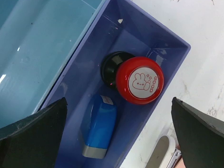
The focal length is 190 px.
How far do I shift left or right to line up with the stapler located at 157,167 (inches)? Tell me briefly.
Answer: Around 1.7 in right.
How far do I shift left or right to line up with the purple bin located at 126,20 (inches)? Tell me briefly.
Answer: Around 0.3 in right.
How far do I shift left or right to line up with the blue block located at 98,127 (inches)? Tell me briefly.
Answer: Around 0.7 in left.
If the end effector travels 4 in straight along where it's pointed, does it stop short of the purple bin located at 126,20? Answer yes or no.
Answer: no
